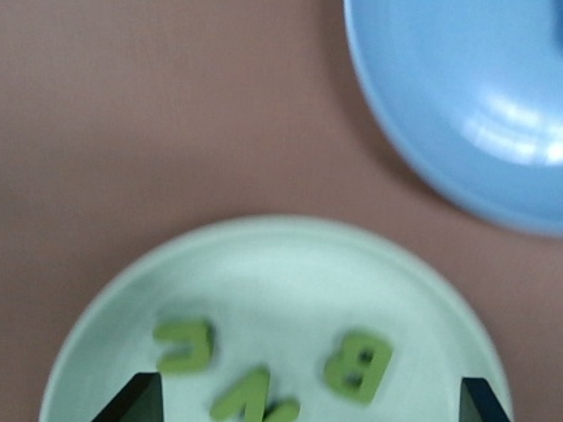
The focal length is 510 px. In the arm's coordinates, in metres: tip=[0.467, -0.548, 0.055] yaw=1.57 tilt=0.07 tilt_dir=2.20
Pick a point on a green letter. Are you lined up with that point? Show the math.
Green letter: at (266, 420)
Where the gripper would land: (313, 352)
Offset right in the picture: about -0.020 m
Offset up in the picture: about -0.026 m
Picture right, in the arm's axes = (cos(yaw), sin(yaw)) = (cos(1.57), sin(1.57)) = (0.001, 1.000)
Picture up, in the arm's axes = (-sin(yaw), cos(yaw)) = (-1.000, 0.001)
Move = offset right * picture right + offset up * picture up = -0.020 * (0.001, 1.000) + (-0.026) * (-1.000, 0.001) = (0.026, -0.020) m
Goal = tip + move = (0.467, -0.548) + (0.026, -0.020) = (0.493, -0.568) m
Distance to move = sqrt(0.026^2 + (-0.020)^2) = 0.033 m
Lined up (within 0.02 m)? 0.033 >= 0.02, so no
